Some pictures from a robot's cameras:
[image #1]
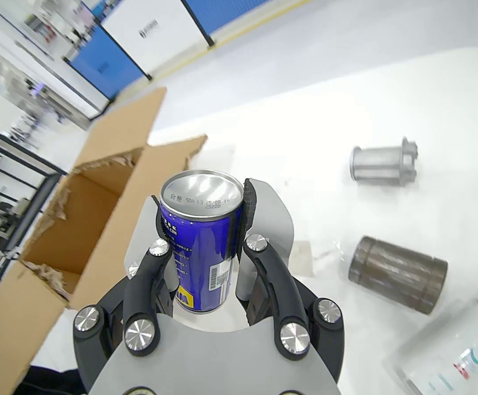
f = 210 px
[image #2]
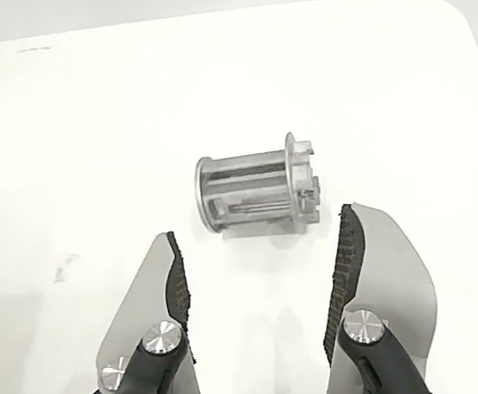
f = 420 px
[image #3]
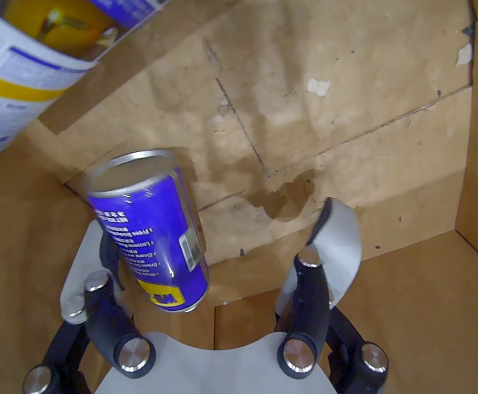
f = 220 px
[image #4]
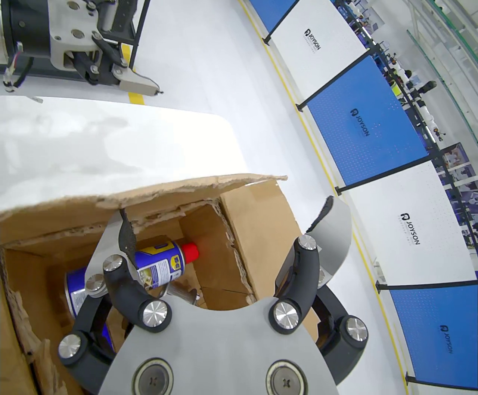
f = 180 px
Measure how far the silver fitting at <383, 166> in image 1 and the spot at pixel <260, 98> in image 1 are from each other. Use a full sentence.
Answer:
Measured in 3D, the distance from the silver fitting at <383, 166> in image 1 to the spot at pixel <260, 98> in image 1 is 5.2 feet.
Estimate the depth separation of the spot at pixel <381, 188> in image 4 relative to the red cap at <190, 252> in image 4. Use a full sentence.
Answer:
The spot at pixel <381, 188> in image 4 is farther from the camera than the red cap at <190, 252> in image 4 by 5.8 feet.
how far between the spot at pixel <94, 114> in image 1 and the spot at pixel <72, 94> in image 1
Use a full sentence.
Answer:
distance from the spot at pixel <94, 114> in image 1 to the spot at pixel <72, 94> in image 1 is roughly 1.8 feet
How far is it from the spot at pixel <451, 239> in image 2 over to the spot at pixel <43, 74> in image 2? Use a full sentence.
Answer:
The distance from the spot at pixel <451, 239> in image 2 to the spot at pixel <43, 74> in image 2 is 1.1 feet.
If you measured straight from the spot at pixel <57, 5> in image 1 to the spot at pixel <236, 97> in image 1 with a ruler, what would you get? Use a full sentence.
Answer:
A string stretched from the spot at pixel <57, 5> in image 1 to the spot at pixel <236, 97> in image 1 would measure 14.1 feet.
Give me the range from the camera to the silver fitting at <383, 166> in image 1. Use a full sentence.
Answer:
The estimated depth of the silver fitting at <383, 166> in image 1 from the camera is 0.9 feet.
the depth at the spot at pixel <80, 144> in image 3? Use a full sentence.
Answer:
The spot at pixel <80, 144> in image 3 lies at roughly 0.4 feet from the camera.
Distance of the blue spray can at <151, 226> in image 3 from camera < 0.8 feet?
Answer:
yes
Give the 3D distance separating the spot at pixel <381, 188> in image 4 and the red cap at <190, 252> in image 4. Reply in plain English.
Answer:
Straight-line distance, the spot at pixel <381, 188> in image 4 to the red cap at <190, 252> in image 4: 8.9 feet.
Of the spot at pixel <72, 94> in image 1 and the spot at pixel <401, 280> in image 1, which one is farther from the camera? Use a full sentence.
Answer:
Of the spot at pixel <401, 280> in image 1 and the spot at pixel <72, 94> in image 1, the more distant from the viewpoint is the spot at pixel <72, 94> in image 1.
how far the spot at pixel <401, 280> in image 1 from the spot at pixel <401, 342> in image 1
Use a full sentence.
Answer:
The vector from the spot at pixel <401, 280> in image 1 to the spot at pixel <401, 342> in image 1 has a length of 0.2 feet.
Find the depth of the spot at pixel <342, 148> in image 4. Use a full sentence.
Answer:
The spot at pixel <342, 148> in image 4 appears at a camera distance of 7.8 feet.
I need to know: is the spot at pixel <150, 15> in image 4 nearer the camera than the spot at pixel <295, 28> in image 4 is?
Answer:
yes
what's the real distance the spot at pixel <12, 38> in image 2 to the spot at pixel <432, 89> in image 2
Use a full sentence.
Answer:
From the spot at pixel <12, 38> in image 2 to the spot at pixel <432, 89> in image 2 it is 5.5 feet.
